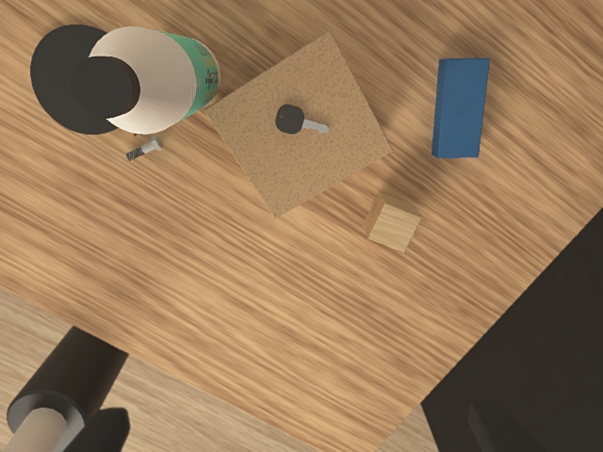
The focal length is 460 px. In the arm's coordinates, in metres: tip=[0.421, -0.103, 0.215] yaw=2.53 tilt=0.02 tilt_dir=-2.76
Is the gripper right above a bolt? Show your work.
Bolt: pixel (145, 148)
Going straight down, the gripper lands at: (291, 162)
Offset right in the picture ≈ -0.134 m
Offset up in the picture ≈ 0.003 m
Picture right, in the arm's axes = (cos(yaw), sin(yaw)) = (cos(2.53), sin(2.53)) = (-0.819, 0.574)
Picture up, in the arm's axes = (-sin(yaw), cos(yaw)) = (-0.574, -0.819)
Move = offset right * picture right + offset up * picture up = -0.134 * (-0.819, 0.574) + 0.003 * (-0.574, -0.819) = (0.108, -0.079) m
New position = tip + move = (0.421, -0.103) + (0.108, -0.079) = (0.529, -0.182) m
Length of the move = sqrt(0.108^2 + (-0.079)^2) = 0.134 m
Lined up (within 0.02 m)? 0.134 >= 0.02, so no
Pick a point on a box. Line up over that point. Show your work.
Box: pixel (309, 150)
Going straight down, the gripper lands at: (291, 162)
Offset right in the picture ≈ 0.015 m
Offset up in the picture ≈ 0.010 m
Picture right, in the arm's axes = (cos(yaw), sin(yaw)) = (cos(2.53), sin(2.53)) = (-0.819, 0.574)
Picture up, in the arm's axes = (-sin(yaw), cos(yaw)) = (-0.574, -0.819)
Move = offset right * picture right + offset up * picture up = 0.015 * (-0.819, 0.574) + 0.010 * (-0.574, -0.819) = (-0.018, 0.000) m
New position = tip + move = (0.421, -0.103) + (-0.018, 0.000) = (0.403, -0.103) m
Length of the move = sqrt((-0.018)^2 + 0.000^2) = 0.018 m
Lined up to begin with (within 0.02 m)? 0.018 < 0.02, so yes
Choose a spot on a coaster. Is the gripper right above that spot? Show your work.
Coaster: pixel (57, 73)
Going straight down, the gripper lands at: (291, 162)
Offset right in the picture ≈ -0.205 m
Offset up in the picture ≈ 0.070 m
Picture right, in the arm's axes = (cos(yaw), sin(yaw)) = (cos(2.53), sin(2.53)) = (-0.819, 0.574)
Picture up, in the arm's axes = (-sin(yaw), cos(yaw)) = (-0.574, -0.819)
Move = offset right * picture right + offset up * picture up = -0.205 * (-0.819, 0.574) + 0.070 * (-0.574, -0.819) = (0.128, -0.175) m
New position = tip + move = (0.421, -0.103) + (0.128, -0.175) = (0.549, -0.278) m
Length of the move = sqrt(0.128^2 + (-0.175)^2) = 0.217 m
Lined up (within 0.02 m)? 0.217 >= 0.02, so no
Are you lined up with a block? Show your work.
Block: pixel (460, 107)
Going straight down, the gripper lands at: (291, 162)
Offset right in the picture ≈ 0.152 m
Offset up in the picture ≈ 0.038 m
Picture right, in the arm's axes = (cos(yaw), sin(yaw)) = (cos(2.53), sin(2.53)) = (-0.819, 0.574)
Picture up, in the arm's axes = (-sin(yaw), cos(yaw)) = (-0.574, -0.819)
Move = offset right * picture right + offset up * picture up = 0.152 * (-0.819, 0.574) + 0.038 * (-0.574, -0.819) = (-0.146, 0.056) m
New position = tip + move = (0.421, -0.103) + (-0.146, 0.056) = (0.275, -0.047) m
Length of the move = sqrt((-0.146)^2 + 0.056^2) = 0.156 m
Lined up (within 0.02 m)? 0.156 >= 0.02, so no
